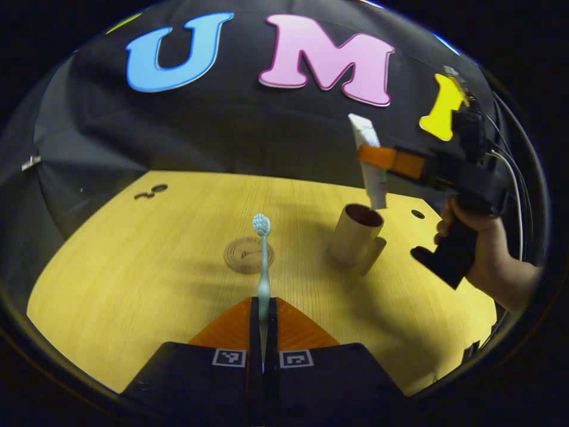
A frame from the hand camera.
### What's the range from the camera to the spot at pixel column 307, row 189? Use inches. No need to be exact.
22 inches.

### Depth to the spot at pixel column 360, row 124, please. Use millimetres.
232 millimetres.

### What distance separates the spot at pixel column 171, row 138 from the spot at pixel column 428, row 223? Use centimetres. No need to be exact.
85 centimetres.

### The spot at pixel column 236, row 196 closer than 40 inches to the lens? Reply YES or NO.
YES.

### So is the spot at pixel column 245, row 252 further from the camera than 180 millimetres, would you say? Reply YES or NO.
YES.

